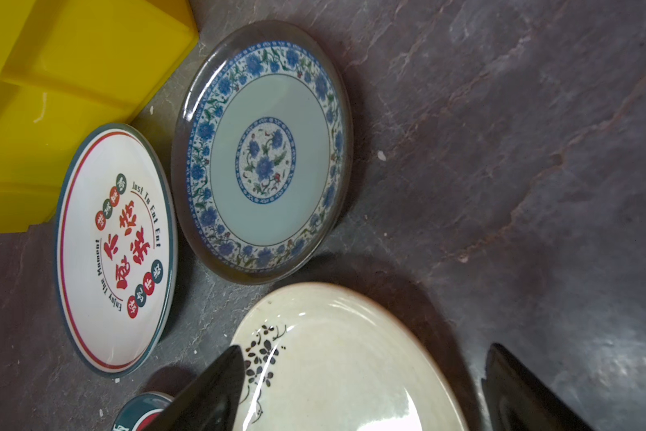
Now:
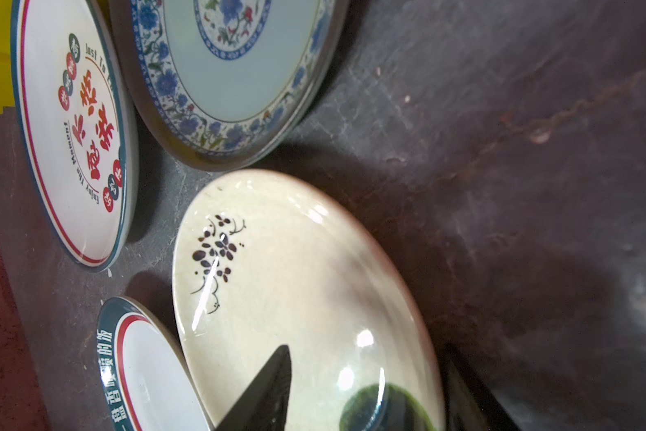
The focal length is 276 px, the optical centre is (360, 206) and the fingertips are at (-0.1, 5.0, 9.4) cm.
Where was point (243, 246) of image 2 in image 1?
[285, 349]
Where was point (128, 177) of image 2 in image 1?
[169, 289]
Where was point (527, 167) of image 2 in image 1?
[459, 276]
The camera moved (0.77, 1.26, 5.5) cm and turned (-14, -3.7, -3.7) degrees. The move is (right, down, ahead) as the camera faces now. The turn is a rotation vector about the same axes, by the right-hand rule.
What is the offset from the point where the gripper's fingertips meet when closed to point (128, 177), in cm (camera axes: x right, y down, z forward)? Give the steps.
In image 1: (169, 289)
Lens distortion: small
With the camera's turn undone = (169, 289) rotated by (14, 3.7, 3.7) degrees = (198, 207)
Disparity in x = 198 - 128 = 70 px
Pixels from centre = 198 - 360 = -162 px
Depth = (focal length * move right - pixels from centre * move ahead) / disparity = (276 * 0.77 - (-162) * 5.5) / 70 = (212.52 - (-891)) / 70 = 1103.52 / 70 = 15.8 cm
Right of the camera ~ -13.4 cm
Down from the camera ~ -1.5 cm
Offset = (right, down, depth) - fingertips = (-13.4, -1.5, 15.8) - (-0.1, 5.0, 9.4) = (-13.3, -6.5, 6.4) cm
Would the fingertips close on that exact spot? no
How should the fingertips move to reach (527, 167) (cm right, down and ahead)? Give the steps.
In image 1: (459, 276)
Lens distortion: small
With the camera's turn undone = (459, 276) rotated by (14, 3.7, 3.7) degrees = (473, 215)
Disparity in x = 473 - 527 = -54 px
Pixels from centre = 473 - 360 = 113 px
Depth = (focal length * move right - pixels from centre * move ahead) / disparity = (276 * 0.77 - 113 * 5.5) / (-54) = (212.52 - 621.5) / (-54) = -408.98 / (-54) = 7.6 cm
Right of the camera = (x - centre x) * depth / focal length = (527 - 360) * 7.6 / 276 = 4.6 cm
Down from the camera = (y - centre y) * depth / focal length = (167 - 206) * 7.6 / 276 = -1.1 cm
Offset = (right, down, depth) - fingertips = (4.6, -1.1, 7.6) - (-0.1, 5.0, 9.4) = (4.7, -6.1, -1.8) cm
Would the fingertips close on that exact spot? no
